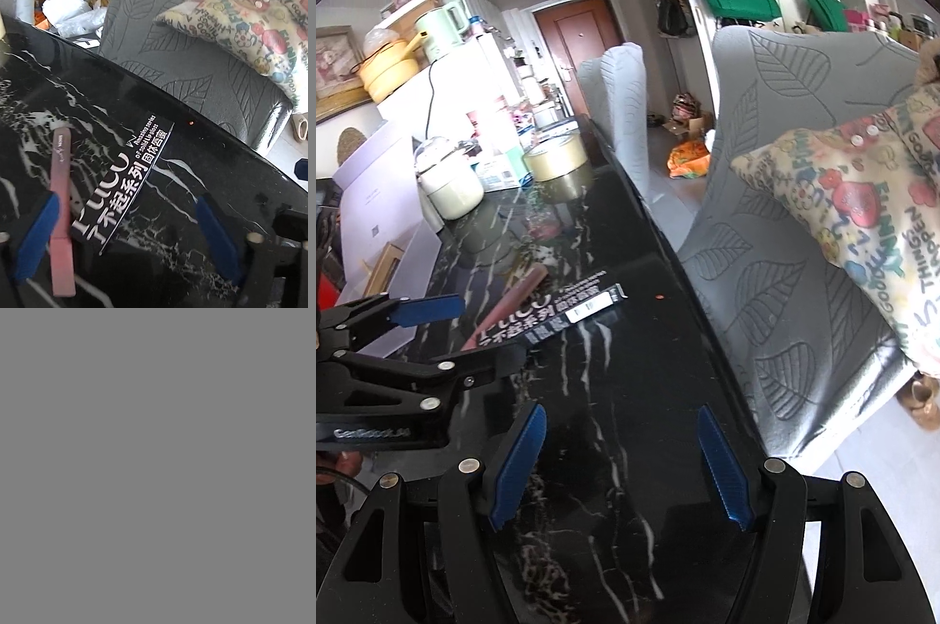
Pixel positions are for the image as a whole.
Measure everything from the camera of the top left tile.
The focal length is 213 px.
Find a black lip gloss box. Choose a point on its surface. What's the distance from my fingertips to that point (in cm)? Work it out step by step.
Where the fingertips would meet: pixel (125, 192), depth ≈ 13.1 cm
Black lip gloss box: pixel (126, 183), depth ≈ 14.3 cm
Ahead = object depth - fingertip depth = 14.3 - 13.1 = 1.2 cm
Right of the fingertips ≈ 0.1 cm
Down from the fingertips ≈ -0.3 cm
Total distance = √(ahead² + right² + down²) = √(1.2² + 0.1² + (-0.3)²) = 1.2 cm
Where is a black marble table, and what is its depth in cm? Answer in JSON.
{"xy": [15, 96], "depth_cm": 21.7}
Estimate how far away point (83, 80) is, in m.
0.23
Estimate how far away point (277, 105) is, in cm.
27.3
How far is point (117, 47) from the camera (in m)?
0.40
